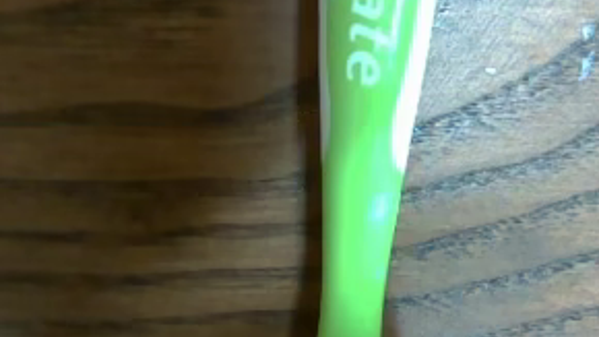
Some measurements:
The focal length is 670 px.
Question: Depth to the spot at pixel column 50, row 333, please.
Answer: 9.4 centimetres

Question: Distance of the spot at pixel column 279, row 112 from the lens?
Answer: 8.7 centimetres

Question: please estimate depth for the spot at pixel column 453, row 255
Answer: 9.3 centimetres

Question: How distant is the spot at pixel column 453, row 255 from the spot at pixel column 234, row 249?
Answer: 3.0 centimetres

Question: Report the depth value at the spot at pixel column 234, row 249.
Answer: 9.1 centimetres

Question: What's the depth of the spot at pixel column 248, row 83 in this frame?
Answer: 8.6 centimetres

Question: What's the distance between the spot at pixel column 248, row 83 and the spot at pixel column 279, row 112?
Answer: 0.5 centimetres

